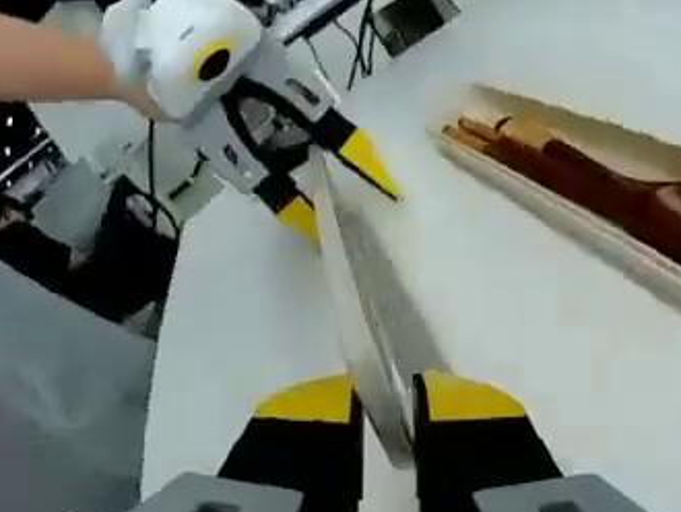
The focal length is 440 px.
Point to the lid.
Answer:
(355, 288)

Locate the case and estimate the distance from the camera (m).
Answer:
[591,240], 0.175 m

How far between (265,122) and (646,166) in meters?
0.240

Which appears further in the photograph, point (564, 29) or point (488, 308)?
point (564, 29)

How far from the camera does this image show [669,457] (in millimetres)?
98

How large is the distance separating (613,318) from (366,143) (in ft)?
0.613

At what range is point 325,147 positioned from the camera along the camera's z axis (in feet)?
0.913

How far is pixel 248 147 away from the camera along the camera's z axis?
0.891 feet

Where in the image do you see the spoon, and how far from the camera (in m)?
[669,215], 0.132 m

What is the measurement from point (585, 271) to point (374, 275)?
132 millimetres

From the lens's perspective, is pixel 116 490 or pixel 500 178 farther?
pixel 116 490

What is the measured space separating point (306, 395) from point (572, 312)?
117 millimetres

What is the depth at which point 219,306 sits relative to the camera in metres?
0.393

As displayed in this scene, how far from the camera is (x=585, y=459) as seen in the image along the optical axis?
11.9 centimetres

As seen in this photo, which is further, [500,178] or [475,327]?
[500,178]

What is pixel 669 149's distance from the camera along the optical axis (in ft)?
0.478

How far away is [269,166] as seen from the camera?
0.274 meters

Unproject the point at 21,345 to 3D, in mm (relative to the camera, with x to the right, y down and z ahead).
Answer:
(-289, 95, 315)

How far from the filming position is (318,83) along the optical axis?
0.872 ft

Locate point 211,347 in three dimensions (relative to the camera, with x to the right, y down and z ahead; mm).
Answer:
(-108, 79, 350)
